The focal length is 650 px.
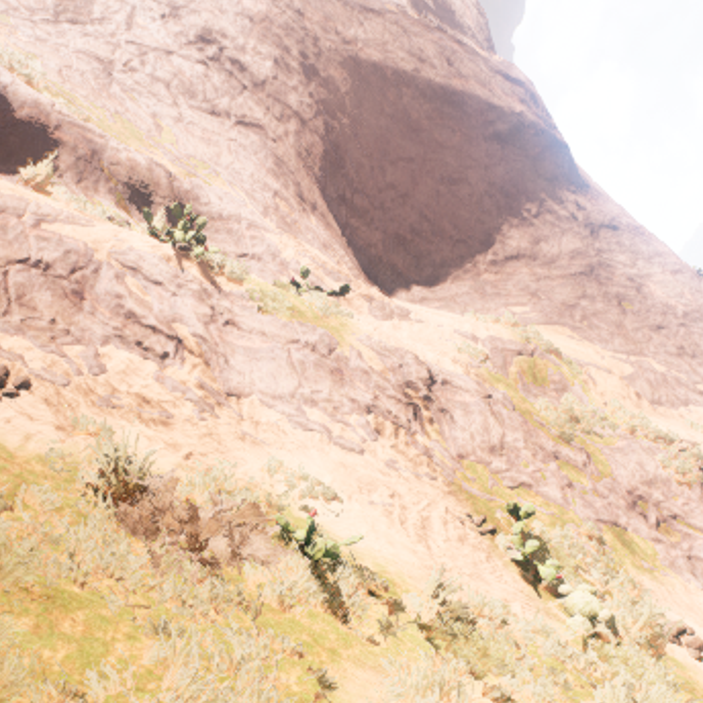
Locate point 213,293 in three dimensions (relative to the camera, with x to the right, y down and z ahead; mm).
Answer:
(-1582, -615, 7502)

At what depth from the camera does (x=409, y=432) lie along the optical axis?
7694mm

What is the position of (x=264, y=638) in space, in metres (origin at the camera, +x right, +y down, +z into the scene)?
(-0.48, 1.59, 3.37)

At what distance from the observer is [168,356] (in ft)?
21.1

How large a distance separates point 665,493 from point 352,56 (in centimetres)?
1238

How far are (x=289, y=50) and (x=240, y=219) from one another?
6.73m

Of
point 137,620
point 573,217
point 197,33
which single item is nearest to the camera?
point 137,620

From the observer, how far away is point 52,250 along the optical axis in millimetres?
6600

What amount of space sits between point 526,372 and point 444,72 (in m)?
10.5

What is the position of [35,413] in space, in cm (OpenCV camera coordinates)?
(-247, 49, 490)

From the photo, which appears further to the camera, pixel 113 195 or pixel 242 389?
pixel 113 195

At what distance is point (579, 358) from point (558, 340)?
4.38 ft

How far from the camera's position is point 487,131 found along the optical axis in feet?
61.0

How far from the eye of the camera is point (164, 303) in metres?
6.91

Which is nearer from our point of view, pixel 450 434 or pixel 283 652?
pixel 283 652

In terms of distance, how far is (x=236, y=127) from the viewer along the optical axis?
1327 cm

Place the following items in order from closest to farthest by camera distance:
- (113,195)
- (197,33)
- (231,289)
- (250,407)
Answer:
(250,407)
(231,289)
(113,195)
(197,33)

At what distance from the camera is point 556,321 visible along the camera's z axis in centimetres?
1530

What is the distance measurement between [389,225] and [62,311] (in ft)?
35.4

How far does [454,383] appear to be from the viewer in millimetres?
8851

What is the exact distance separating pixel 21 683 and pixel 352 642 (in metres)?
2.07

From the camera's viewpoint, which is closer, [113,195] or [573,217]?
[113,195]

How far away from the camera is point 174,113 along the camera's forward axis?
489 inches
